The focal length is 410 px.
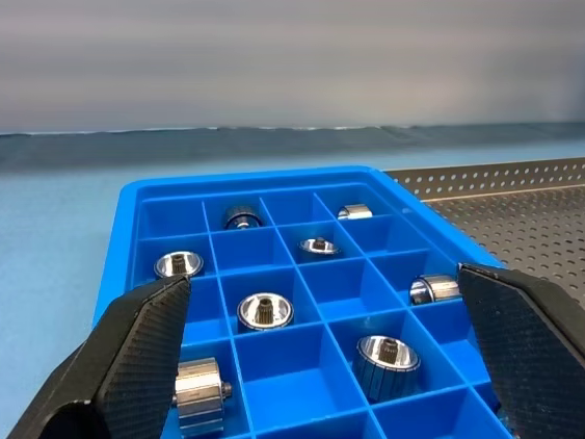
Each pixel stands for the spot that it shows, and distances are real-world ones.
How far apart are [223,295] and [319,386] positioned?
0.244ft

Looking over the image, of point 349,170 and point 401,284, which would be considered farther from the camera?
point 349,170

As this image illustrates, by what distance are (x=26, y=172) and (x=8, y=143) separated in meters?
0.117

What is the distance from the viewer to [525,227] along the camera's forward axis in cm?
41.2

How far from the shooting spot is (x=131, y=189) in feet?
1.013

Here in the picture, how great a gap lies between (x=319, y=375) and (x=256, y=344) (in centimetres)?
4.4

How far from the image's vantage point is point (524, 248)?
37.9cm

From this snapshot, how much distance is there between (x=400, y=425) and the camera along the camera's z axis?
0.185 meters

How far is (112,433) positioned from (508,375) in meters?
0.074

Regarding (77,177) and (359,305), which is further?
(77,177)

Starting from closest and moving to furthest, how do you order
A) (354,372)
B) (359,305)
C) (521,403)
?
(521,403)
(354,372)
(359,305)

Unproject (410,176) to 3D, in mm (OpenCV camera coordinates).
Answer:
(130, -47, 452)

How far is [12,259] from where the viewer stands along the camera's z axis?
0.317 metres

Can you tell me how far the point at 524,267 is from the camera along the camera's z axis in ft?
1.140

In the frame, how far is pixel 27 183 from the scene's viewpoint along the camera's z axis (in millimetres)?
438

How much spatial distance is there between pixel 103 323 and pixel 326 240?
0.840 feet

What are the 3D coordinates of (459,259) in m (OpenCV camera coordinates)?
(0.108, 0.026, 0.266)

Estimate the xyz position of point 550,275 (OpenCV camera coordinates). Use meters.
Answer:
(0.214, 0.046, 0.341)

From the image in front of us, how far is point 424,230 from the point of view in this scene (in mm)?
302

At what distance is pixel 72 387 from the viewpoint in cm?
6.0

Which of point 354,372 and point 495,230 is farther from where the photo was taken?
point 495,230

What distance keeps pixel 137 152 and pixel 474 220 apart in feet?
1.361

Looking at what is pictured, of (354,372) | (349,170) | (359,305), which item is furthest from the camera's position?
(349,170)
